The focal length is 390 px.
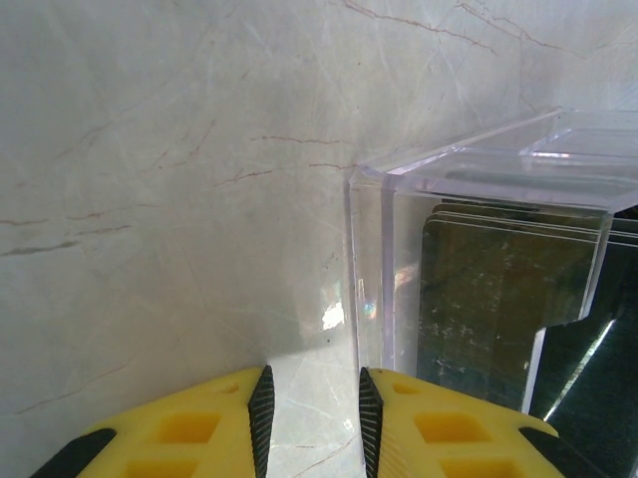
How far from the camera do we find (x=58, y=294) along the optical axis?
6.1cm

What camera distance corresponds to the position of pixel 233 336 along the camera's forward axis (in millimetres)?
84

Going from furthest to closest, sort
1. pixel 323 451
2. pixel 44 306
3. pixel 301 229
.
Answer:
1. pixel 323 451
2. pixel 301 229
3. pixel 44 306

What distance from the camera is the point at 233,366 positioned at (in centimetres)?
8.6

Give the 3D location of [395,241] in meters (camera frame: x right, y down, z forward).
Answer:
(0.022, 0.000, 0.103)

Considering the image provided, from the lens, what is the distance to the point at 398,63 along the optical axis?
0.286ft

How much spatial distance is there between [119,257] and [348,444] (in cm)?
9.5

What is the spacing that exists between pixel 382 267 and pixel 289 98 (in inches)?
2.04

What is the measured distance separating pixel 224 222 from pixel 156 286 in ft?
0.056

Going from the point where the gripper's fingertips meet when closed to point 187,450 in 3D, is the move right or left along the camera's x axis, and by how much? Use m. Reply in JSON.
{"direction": "left", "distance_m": 0.019}

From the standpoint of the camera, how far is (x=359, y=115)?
85 millimetres

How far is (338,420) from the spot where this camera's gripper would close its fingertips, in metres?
0.030

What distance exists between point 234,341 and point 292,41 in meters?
0.061

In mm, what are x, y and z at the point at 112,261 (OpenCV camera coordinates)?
(-33, 4, 65)

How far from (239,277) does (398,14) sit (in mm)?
65

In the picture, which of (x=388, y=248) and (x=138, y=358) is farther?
(x=388, y=248)

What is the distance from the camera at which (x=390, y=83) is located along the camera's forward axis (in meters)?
0.088

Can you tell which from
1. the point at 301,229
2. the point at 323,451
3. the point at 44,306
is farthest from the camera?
the point at 323,451

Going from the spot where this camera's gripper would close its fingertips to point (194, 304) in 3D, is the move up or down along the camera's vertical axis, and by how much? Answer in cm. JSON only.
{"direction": "up", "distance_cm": 2.3}

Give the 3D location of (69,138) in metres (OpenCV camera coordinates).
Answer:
(-0.035, -0.015, 0.056)

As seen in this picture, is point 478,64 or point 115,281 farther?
point 478,64

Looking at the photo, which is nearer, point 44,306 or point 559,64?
point 44,306

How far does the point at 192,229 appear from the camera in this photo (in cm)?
7.1

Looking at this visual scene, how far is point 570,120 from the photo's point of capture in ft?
0.472

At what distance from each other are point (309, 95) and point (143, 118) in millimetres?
32

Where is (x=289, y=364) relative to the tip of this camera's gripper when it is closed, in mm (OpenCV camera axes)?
(-7, -4, 4)

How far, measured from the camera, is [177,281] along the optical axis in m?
0.073
